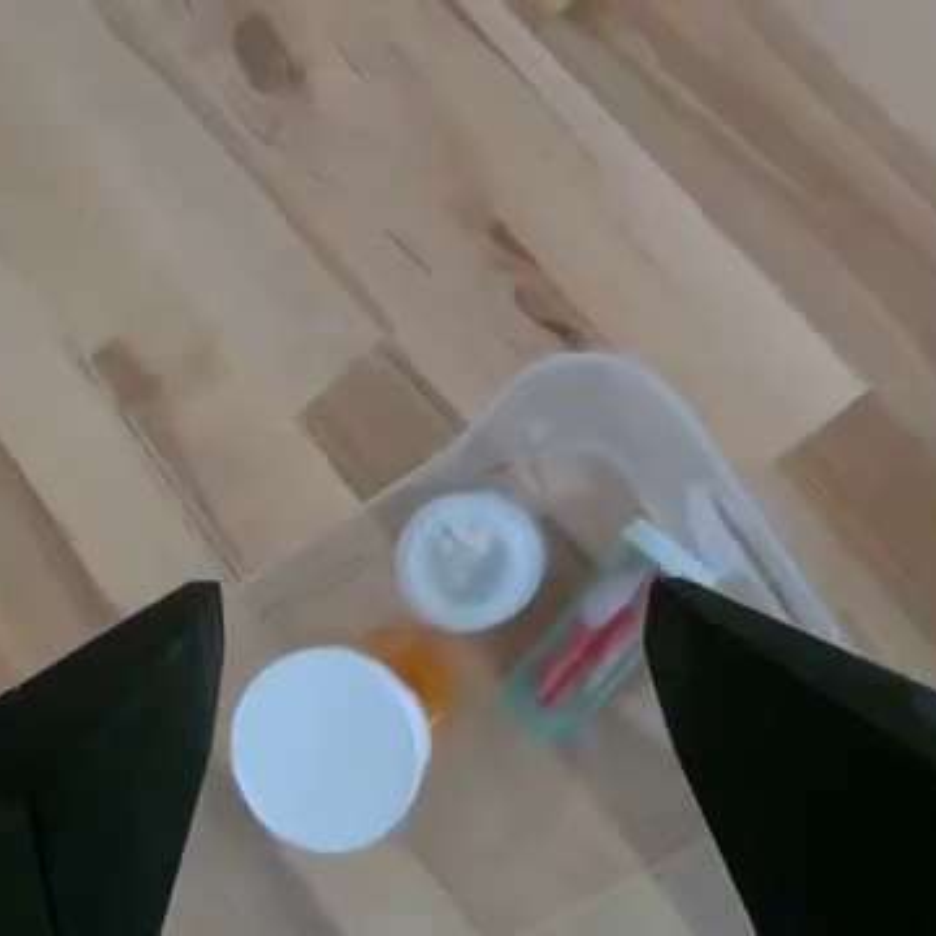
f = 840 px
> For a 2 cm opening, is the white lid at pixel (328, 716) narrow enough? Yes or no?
no
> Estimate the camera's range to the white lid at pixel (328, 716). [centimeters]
about 18.0 cm
